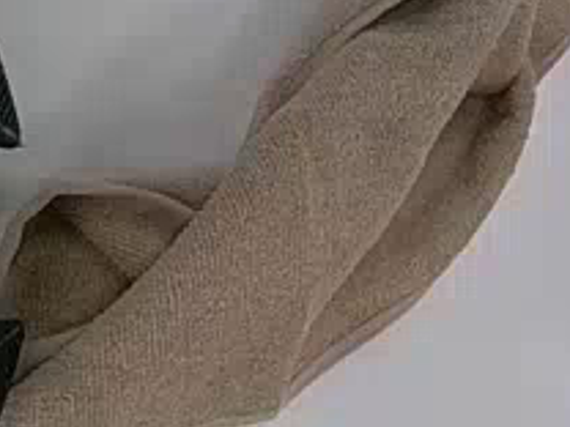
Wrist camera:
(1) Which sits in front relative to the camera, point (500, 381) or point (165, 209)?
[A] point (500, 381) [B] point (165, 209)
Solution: B
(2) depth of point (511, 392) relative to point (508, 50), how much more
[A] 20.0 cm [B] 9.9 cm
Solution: B
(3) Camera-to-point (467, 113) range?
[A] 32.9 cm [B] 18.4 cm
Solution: A
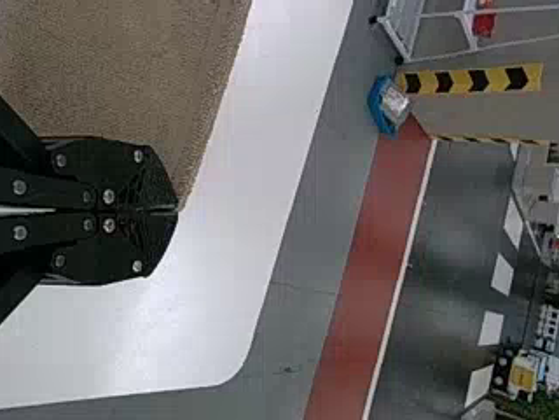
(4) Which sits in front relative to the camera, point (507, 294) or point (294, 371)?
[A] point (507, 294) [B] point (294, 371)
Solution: B
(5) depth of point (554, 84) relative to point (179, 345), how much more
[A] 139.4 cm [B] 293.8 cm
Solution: A
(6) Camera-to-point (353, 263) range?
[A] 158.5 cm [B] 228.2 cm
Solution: B
